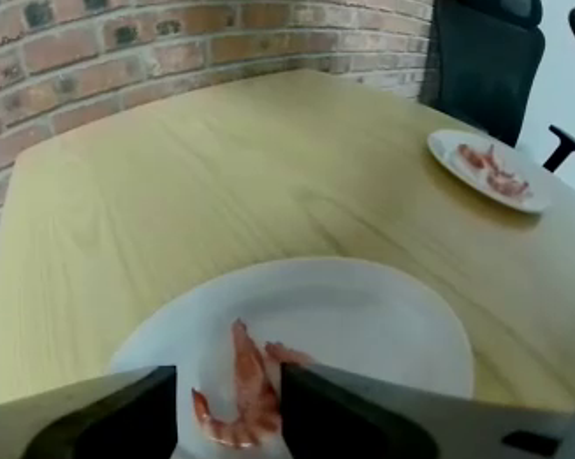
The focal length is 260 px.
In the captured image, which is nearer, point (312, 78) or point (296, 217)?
point (296, 217)

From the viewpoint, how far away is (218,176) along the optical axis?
234 millimetres

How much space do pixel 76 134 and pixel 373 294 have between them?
0.44 m

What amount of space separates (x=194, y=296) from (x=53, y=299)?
0.335 ft

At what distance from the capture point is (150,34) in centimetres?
33.1

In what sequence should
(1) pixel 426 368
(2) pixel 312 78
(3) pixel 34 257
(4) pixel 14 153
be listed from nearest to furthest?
(1) pixel 426 368 < (3) pixel 34 257 < (4) pixel 14 153 < (2) pixel 312 78

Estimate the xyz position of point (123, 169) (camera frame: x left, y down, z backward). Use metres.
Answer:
(0.168, -0.065, -0.239)

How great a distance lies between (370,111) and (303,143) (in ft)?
0.52

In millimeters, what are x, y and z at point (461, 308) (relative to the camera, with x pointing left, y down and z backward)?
(-110, 48, -155)

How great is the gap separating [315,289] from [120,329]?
112 mm

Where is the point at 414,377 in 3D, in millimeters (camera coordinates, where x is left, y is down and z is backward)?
(-65, 71, -120)

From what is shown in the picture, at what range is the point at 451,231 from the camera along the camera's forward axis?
0.670 feet

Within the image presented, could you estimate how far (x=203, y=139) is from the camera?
28.8 cm

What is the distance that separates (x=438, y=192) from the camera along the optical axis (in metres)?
0.24

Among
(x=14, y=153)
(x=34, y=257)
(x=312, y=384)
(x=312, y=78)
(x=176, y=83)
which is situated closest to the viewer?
(x=312, y=384)

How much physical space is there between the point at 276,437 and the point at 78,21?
0.51 m

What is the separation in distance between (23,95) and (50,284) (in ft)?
1.12

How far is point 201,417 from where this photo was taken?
0.10 m

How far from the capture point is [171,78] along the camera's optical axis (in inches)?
15.77

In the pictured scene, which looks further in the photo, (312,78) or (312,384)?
(312,78)

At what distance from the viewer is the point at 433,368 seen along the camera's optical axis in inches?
4.70

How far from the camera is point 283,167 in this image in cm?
25.0

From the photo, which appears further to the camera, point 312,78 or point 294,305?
point 312,78
